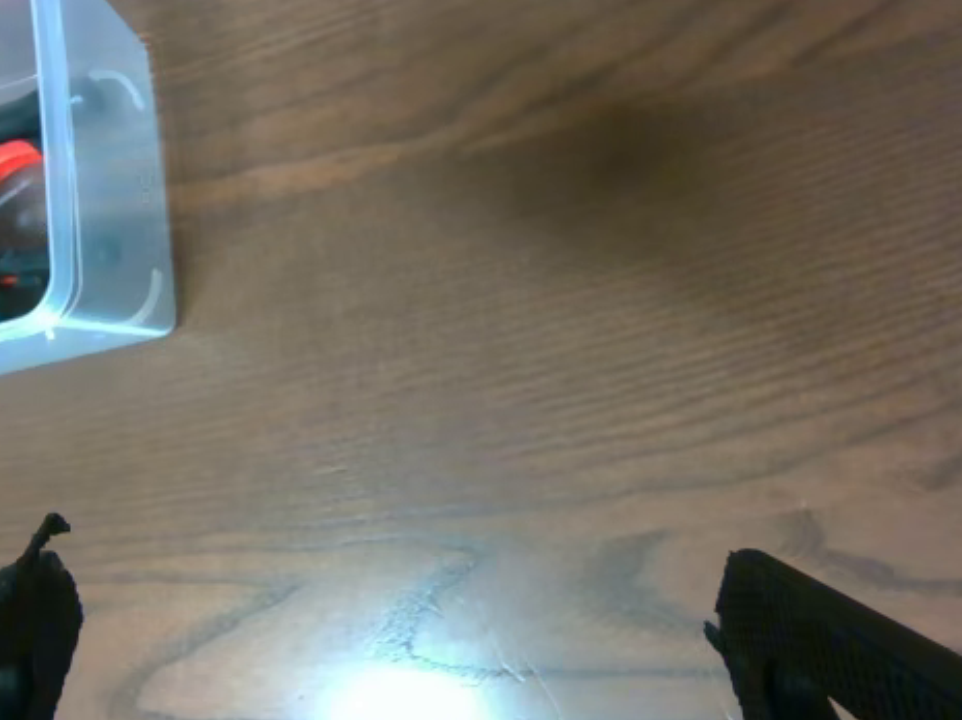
Measured left/right from the fingertips, the screwdriver sits 20.0 centimetres to the left.
To be level with the screwdriver, the gripper must still advance 28.8 centimetres.
For the jaws to point directly at the screwdriver, the camera frame direction is up.
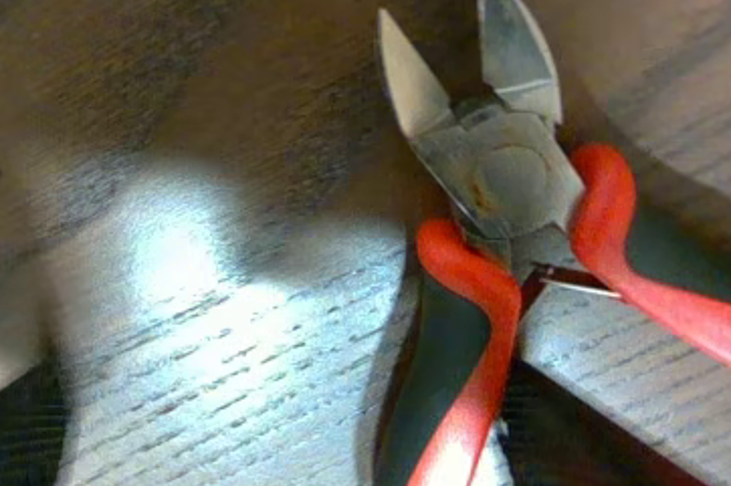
Measured left/right from the fingertips, the pliers sits 3.1 centimetres to the right.
For the jaws to point directly at the pliers, the camera frame direction is up.
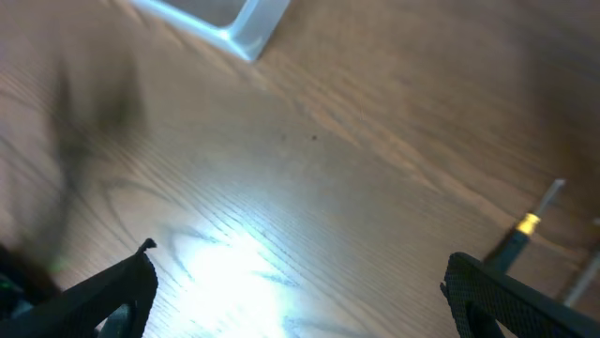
Measured left/right from the fingertips, the black-and-yellow screwdriver sits 21.6 centimetres to the right.
